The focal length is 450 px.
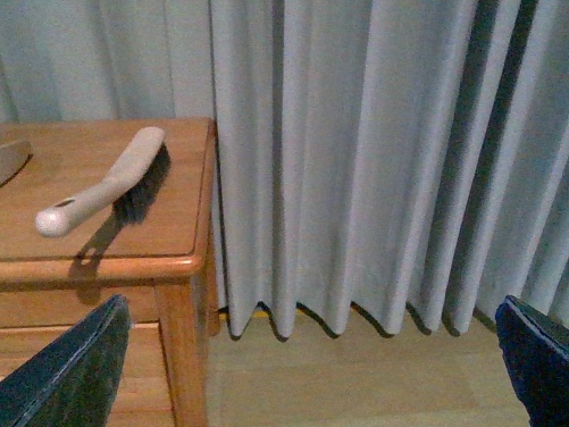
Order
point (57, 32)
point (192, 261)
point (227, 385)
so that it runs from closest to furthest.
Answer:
1. point (192, 261)
2. point (57, 32)
3. point (227, 385)

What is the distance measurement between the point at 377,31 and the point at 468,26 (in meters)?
0.14

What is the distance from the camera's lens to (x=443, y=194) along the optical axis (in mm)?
879

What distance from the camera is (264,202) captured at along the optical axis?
2.885ft

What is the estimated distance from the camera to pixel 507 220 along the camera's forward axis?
955 mm

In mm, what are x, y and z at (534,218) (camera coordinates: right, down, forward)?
(492, 10, 899)

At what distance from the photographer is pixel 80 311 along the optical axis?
464 millimetres

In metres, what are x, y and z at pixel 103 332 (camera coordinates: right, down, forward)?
(-0.035, 0.023, 0.086)

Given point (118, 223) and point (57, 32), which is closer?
point (118, 223)

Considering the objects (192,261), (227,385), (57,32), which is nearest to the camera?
(192,261)

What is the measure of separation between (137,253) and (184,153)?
0.757 feet

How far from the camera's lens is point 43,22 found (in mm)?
677

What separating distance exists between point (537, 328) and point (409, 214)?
79.9 cm

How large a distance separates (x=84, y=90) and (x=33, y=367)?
76.4 centimetres

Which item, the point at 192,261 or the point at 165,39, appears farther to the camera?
the point at 165,39

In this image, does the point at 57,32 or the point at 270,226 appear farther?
the point at 270,226

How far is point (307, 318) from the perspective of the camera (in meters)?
1.05

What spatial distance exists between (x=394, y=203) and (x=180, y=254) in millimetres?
561

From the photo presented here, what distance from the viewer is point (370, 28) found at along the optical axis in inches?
27.03

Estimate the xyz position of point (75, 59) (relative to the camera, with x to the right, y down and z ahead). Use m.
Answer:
(-0.336, -0.248, 0.713)

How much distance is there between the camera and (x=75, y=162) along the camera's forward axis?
60.1 cm

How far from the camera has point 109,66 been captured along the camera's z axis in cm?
74.1

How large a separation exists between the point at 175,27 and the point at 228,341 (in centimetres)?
64.4
